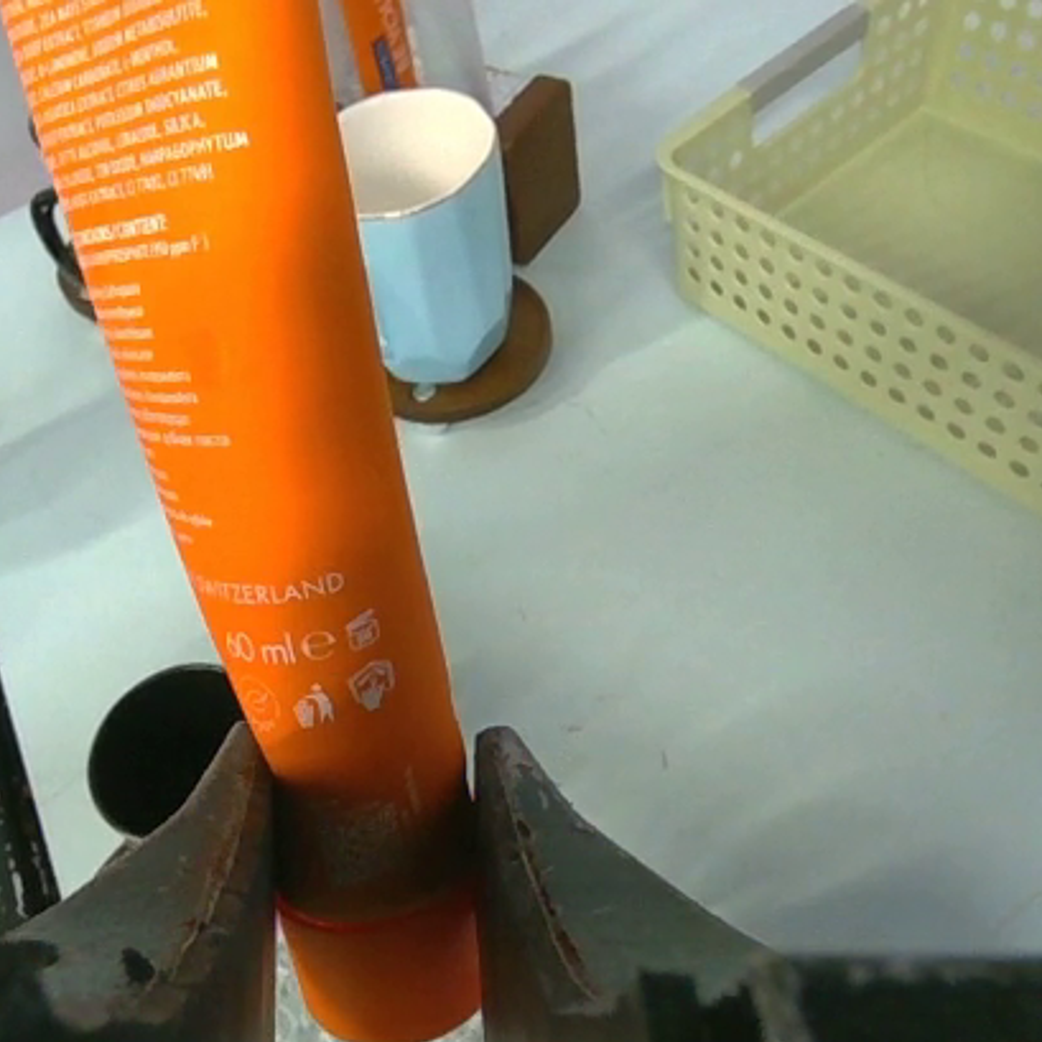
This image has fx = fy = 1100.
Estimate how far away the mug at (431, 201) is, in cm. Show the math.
Real span ~ 12.5 cm
Endpoints: (411, 90), (463, 378)
Span in pixels = sqrt((463 - 411)**2 + (378 - 90)**2) = 293 px
Distance from the camera = focal length * real span / span in pixels = 1100 * 12.5 / 293 = 46.9 cm
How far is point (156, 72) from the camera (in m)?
0.090
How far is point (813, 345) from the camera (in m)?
0.497
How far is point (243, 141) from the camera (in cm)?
9.2
